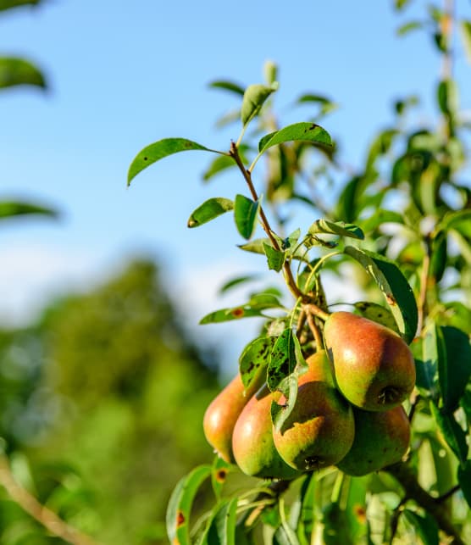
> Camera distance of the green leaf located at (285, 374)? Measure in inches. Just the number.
30.8
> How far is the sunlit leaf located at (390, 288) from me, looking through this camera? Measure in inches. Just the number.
30.9
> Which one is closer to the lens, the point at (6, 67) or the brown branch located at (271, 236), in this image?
point at (6, 67)
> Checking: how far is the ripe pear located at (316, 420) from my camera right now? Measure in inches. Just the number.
30.1
